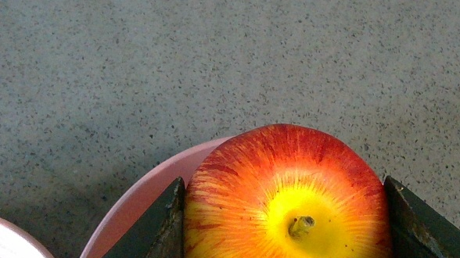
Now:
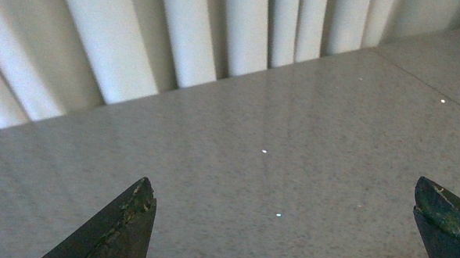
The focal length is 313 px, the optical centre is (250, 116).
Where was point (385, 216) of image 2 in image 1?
[378, 72]
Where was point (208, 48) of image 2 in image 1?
out of view
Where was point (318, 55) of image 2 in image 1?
out of view
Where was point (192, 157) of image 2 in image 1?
out of view
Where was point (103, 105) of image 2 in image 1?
out of view
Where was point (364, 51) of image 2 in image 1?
out of view
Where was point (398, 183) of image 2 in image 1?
[398, 28]
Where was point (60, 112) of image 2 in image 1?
out of view
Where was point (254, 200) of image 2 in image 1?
[182, 52]
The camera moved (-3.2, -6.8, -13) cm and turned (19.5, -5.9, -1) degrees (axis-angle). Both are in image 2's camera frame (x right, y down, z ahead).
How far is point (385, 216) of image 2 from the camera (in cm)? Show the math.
In image 1: (378, 72)
Lens distortion: small
Without the rotation = (378, 72) rotated by (-19.5, 5.9, 1) degrees = (419, 183)
Disparity in x = 419 - 385 = 34 px
Pixels from centre = 419 - 250 = 169 px
Depth = (focal length · move right - pixels from centre · move ahead) / disparity = (313 · (-3.2) - 169 · (-13)) / 34 = (-1001.6 - (-2197)) / 34 = 1195.4 / 34 = 35.2 cm
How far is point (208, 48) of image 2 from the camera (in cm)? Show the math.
In image 1: out of view, so can't triangulate
Depth ≈ 54.0 cm
